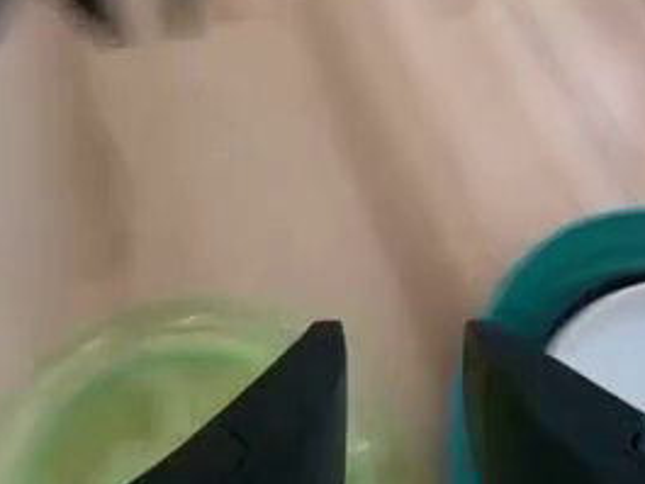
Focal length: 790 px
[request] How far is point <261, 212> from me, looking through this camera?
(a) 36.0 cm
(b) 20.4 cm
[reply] a
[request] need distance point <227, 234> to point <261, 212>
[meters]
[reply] 0.020 m
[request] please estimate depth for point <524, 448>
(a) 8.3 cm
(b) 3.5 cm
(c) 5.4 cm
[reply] a
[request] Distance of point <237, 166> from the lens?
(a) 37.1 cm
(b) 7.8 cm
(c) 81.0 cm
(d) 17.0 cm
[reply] a
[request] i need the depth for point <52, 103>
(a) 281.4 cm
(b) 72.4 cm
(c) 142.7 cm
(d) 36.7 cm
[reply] d
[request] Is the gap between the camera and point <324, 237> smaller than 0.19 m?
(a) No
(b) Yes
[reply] a
